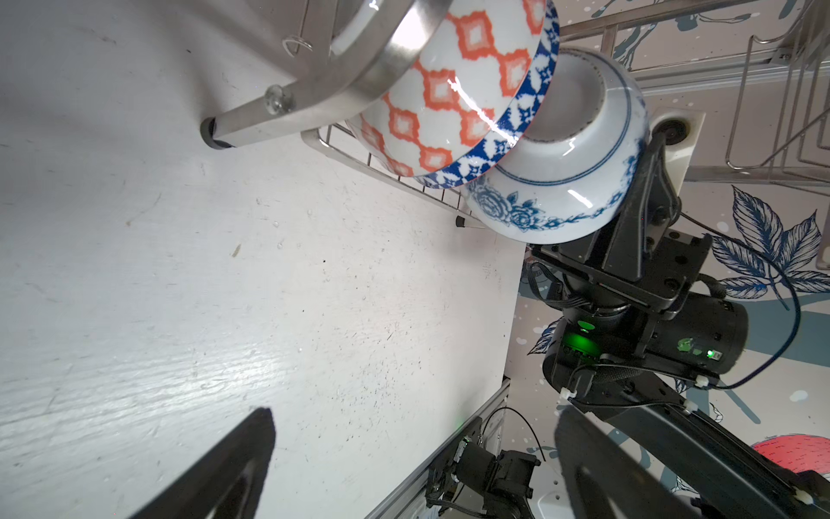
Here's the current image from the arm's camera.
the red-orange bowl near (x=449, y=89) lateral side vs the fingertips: Right
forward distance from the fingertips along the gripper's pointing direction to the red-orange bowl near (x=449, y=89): 6.8 cm
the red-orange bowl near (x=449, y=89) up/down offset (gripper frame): 9.0 cm up
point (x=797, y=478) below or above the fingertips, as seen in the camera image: Below
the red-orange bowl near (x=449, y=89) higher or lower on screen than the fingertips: Higher
